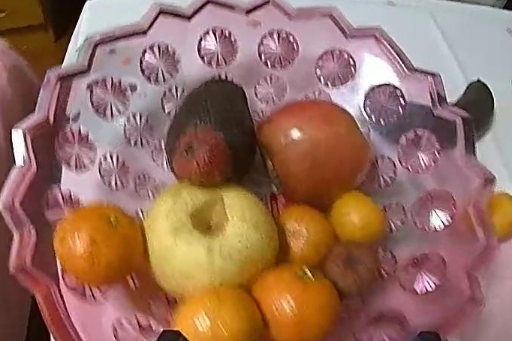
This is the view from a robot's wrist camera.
If the photo is cropped starting at the upper edge, would the dark curved fruit at (477,103) be removed before the yellow apple at (212,238)?
A) no B) yes
B) yes
Were the two exactly the same model, which would appear tinier in this gripper's view, the yellow apple at (212,238) or the dark curved fruit at (477,103)?
A) the yellow apple B) the dark curved fruit
B) the dark curved fruit
Cropping in from just one edge, from which edge, bottom or top, would the yellow apple at (212,238) survive longer than the dark curved fruit at (477,103)?
A) bottom B) top
B) top
Camera's view: is rightward or leftward the way to push the yellow apple at (212,238) so it ends up touching the red apple at (315,152)?
A) leftward B) rightward
B) rightward
Which way, right or left in the image, would the yellow apple at (212,238) be shoved if the dark curved fruit at (477,103) were pushed straight into it?
A) right B) left
B) left
